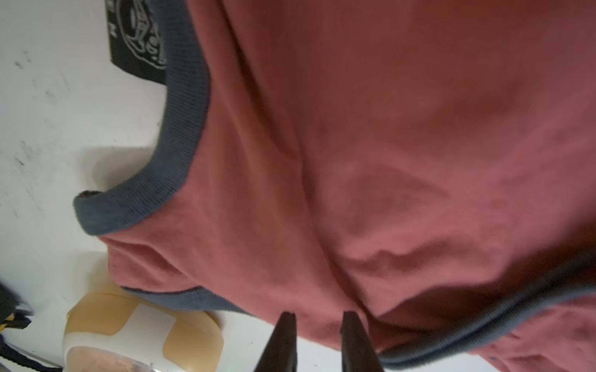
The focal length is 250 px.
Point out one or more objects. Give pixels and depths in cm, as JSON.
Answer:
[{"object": "black label", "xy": [137, 28], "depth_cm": 9.2}]

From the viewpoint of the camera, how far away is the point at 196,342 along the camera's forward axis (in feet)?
0.543

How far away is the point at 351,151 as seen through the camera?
0.097 metres

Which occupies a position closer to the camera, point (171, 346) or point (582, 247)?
point (582, 247)

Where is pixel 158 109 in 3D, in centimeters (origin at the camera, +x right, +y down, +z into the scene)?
(-5.9, -3.1, 11.4)

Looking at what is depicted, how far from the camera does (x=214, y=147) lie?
0.334 ft

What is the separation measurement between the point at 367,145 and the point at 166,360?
0.162 metres

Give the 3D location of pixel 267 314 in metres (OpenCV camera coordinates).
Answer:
(-0.014, 0.057, 0.121)

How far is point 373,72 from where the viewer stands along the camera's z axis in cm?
8.3

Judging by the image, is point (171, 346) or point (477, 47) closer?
point (477, 47)

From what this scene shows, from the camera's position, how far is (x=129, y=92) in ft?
0.367

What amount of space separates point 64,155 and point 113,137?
3.3 cm

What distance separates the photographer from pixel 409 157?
9.2 cm

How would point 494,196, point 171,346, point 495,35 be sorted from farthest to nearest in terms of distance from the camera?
1. point 171,346
2. point 494,196
3. point 495,35

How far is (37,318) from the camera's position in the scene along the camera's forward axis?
242 mm

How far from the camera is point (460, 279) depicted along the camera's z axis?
0.381 feet

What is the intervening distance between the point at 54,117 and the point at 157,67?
66 mm

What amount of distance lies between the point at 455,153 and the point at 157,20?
11.0 cm
